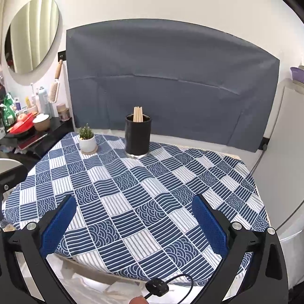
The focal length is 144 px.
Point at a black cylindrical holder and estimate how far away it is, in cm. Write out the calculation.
Position in the image: (137, 137)
Opposite edges: (125, 136), (149, 136)
Size in pixels = 149 − 125 = 24 px
True size ≈ 10.1 cm
Depth = focal length × true size / size in pixels = 144 × 10.1 / 24 = 60.6 cm
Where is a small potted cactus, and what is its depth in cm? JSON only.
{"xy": [87, 139], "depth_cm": 60.8}
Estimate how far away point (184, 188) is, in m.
0.480
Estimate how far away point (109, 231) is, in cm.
34.7
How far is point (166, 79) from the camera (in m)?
0.589
